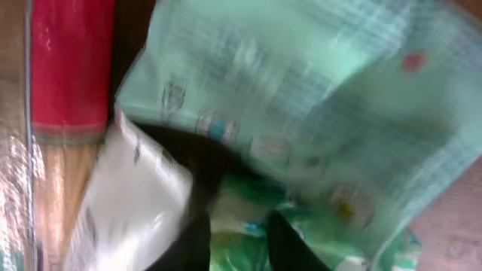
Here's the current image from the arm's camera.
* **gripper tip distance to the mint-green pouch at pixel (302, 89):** 5.7 cm.
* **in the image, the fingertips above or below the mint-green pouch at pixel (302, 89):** Below.
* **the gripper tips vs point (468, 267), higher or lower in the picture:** Higher.
